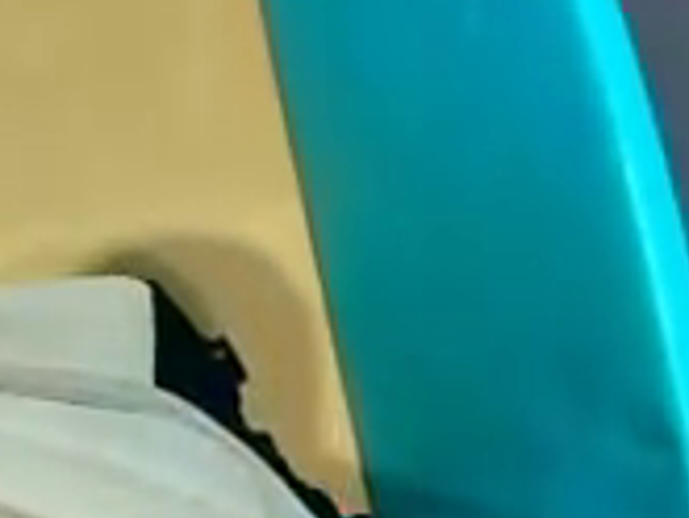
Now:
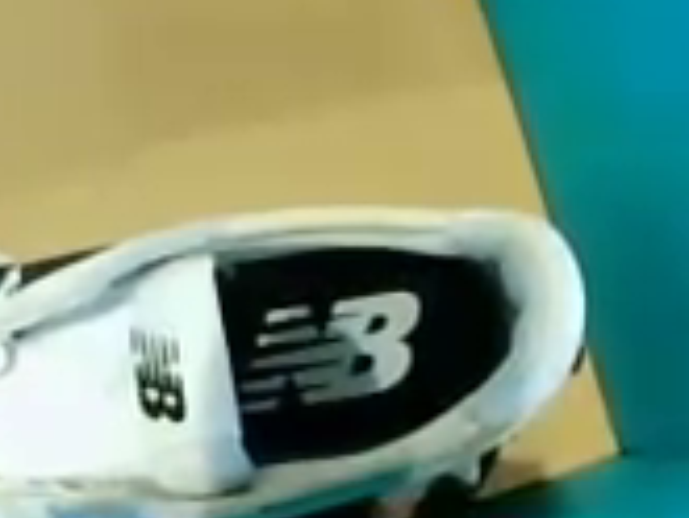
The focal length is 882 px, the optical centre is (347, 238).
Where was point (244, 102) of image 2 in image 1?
out of view
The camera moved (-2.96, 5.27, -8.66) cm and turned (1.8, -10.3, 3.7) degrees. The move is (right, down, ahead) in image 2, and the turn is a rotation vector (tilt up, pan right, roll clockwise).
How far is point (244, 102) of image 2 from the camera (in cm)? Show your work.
Same point in image 1: out of view, so can't triangulate
Depth ≈ 31.8 cm
